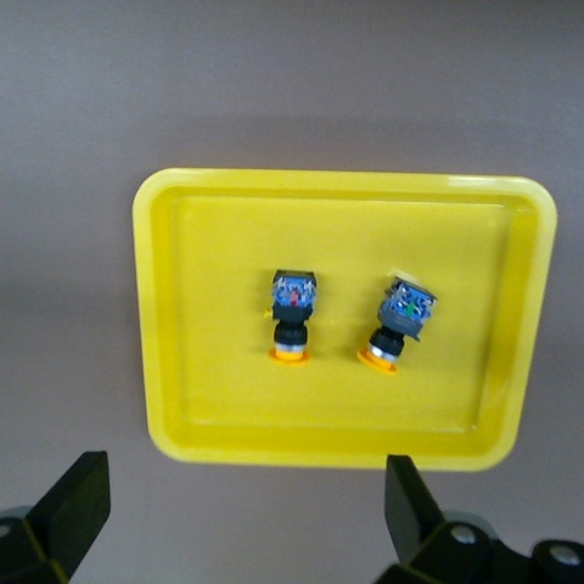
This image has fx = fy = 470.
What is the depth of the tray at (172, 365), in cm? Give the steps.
Real size ≈ 33.6 cm
Opposite edges: (139, 314), (537, 325)
Apparent size = √((537 - 139)² + (325 - 314)²) = 398 px
Depth = focal length · real size / apparent size = 470 · 33.6 / 398 = 39.7 cm
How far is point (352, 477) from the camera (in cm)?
46.9
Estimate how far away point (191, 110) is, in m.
0.376
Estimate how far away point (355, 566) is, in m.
0.500
